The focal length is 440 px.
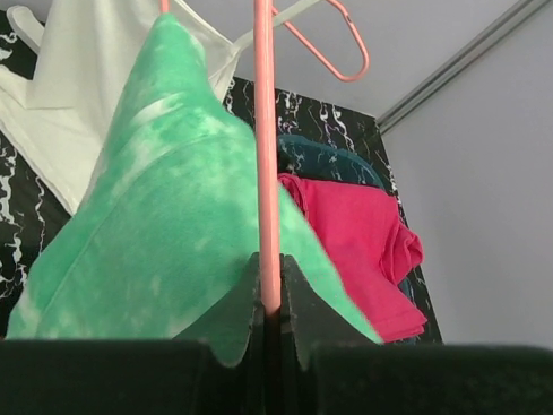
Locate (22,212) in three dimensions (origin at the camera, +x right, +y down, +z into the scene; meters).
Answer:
(-0.302, 0.005, 0.522)

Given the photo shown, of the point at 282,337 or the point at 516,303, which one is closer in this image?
the point at 282,337

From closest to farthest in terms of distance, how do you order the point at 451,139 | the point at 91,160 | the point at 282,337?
the point at 282,337 < the point at 91,160 < the point at 451,139

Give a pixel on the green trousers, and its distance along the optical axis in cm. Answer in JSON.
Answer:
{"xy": [169, 230], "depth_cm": 16.7}

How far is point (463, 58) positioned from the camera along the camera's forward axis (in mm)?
848

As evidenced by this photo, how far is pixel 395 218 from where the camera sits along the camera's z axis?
71.5 centimetres

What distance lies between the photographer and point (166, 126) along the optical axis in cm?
19.4

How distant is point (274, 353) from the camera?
3.49 inches

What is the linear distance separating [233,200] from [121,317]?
0.059m

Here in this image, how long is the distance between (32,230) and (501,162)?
0.743m

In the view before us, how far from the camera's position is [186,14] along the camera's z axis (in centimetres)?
42.6

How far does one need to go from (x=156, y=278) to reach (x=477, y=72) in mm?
848

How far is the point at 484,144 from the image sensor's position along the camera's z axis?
80.7 cm

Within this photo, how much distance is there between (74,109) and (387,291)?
0.502 meters

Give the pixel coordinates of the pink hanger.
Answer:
[264, 105]

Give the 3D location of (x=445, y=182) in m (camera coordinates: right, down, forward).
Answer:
(0.334, -0.049, 0.869)

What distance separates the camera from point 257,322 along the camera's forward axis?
0.287ft

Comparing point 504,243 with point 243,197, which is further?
point 504,243

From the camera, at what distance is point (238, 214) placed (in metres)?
0.164
